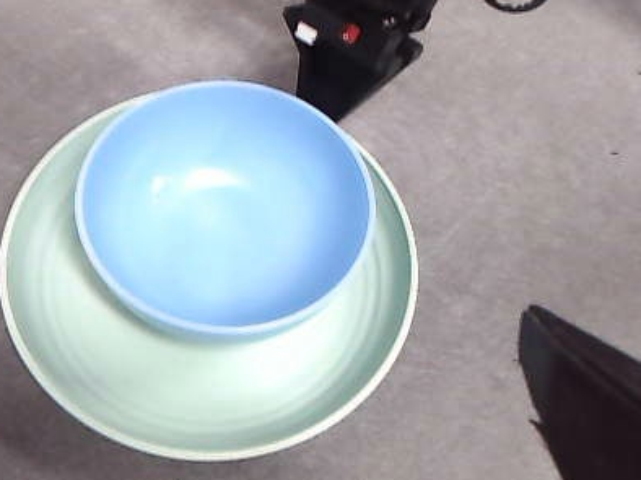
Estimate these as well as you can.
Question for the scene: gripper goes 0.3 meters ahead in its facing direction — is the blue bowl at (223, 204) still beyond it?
Nope.
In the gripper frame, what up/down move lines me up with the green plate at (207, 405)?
Down 0.134 meters.
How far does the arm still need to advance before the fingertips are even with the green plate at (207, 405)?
0.146 meters.
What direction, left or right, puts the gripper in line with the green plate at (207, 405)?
Left.
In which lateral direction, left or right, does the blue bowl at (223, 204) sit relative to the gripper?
Left.
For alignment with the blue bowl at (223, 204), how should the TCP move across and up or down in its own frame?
Left 0.015 meters / down 0.087 meters.
